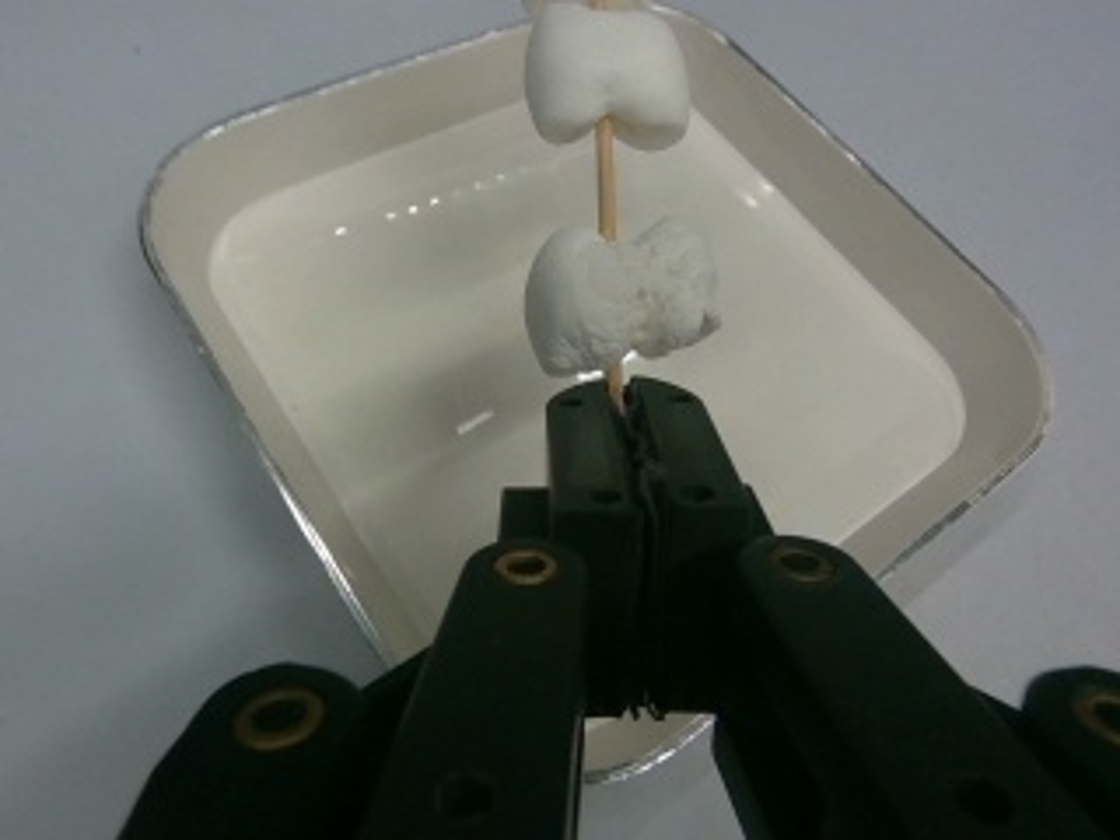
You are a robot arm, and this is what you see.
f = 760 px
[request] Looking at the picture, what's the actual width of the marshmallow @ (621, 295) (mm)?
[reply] 13 millimeters
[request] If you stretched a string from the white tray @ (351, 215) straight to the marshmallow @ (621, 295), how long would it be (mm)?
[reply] 106 millimeters
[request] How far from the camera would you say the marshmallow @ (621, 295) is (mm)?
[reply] 87 millimeters
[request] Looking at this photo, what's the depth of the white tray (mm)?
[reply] 173 millimeters
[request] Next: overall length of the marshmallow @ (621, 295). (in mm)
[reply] 23 millimeters
